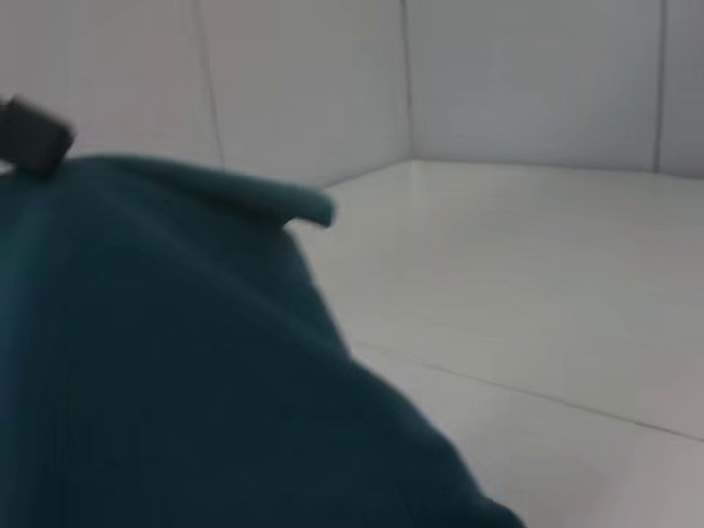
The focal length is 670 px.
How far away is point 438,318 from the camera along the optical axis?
50.8 cm

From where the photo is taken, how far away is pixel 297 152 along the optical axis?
3.130ft

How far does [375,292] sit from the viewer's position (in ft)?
1.886

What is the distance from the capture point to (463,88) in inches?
41.49

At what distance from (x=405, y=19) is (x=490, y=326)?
0.748 metres

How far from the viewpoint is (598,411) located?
369 millimetres

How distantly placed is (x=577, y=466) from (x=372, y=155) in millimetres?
818

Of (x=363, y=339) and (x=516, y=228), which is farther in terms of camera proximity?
(x=516, y=228)

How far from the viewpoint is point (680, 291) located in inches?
20.47

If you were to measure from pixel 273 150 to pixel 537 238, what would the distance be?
15.75 inches

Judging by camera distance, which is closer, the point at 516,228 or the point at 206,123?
the point at 516,228

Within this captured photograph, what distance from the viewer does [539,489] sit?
31.0cm

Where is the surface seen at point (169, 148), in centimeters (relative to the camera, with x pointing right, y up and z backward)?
(-21.3, 13.5, -79.0)

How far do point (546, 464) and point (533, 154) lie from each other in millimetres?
748

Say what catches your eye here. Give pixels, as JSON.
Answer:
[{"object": "shirt", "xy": [165, 375]}]

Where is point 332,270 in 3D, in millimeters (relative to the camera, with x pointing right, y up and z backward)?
(-19, -6, -641)

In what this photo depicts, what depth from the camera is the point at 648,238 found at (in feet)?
2.132
